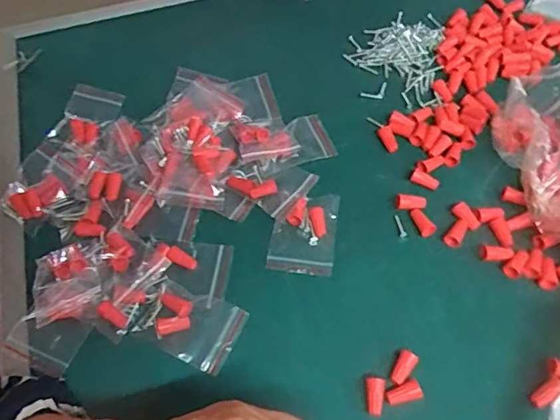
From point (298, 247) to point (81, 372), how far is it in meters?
0.178

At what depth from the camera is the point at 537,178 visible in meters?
0.383

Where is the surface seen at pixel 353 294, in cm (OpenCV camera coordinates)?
(5.4, 6.3, 37.6)

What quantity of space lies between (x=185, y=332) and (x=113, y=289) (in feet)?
0.217

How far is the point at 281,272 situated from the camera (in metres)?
0.388

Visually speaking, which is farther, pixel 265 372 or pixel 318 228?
pixel 318 228

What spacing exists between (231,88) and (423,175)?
19.4cm

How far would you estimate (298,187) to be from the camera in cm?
41.8

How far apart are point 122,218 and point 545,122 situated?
1.093 ft

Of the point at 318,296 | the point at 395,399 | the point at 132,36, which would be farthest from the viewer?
the point at 132,36

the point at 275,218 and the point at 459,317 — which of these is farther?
the point at 275,218

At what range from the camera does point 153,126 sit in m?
0.462

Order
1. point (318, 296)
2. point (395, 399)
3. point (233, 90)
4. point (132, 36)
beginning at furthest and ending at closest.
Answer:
point (132, 36) > point (233, 90) > point (318, 296) > point (395, 399)

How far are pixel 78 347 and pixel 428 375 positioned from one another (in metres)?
0.242

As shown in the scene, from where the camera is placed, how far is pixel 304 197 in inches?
16.27

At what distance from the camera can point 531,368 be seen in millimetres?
340

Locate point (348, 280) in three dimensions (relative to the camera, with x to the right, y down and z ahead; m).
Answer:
(0.051, 0.053, 0.383)

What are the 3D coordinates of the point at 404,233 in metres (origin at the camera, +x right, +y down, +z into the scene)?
(0.099, 0.019, 0.402)

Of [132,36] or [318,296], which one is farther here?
[132,36]

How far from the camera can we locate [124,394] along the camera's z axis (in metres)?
0.344

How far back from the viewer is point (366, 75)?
50.4 centimetres

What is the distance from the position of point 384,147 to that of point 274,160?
98 mm

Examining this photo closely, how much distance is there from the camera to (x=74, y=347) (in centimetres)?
35.7
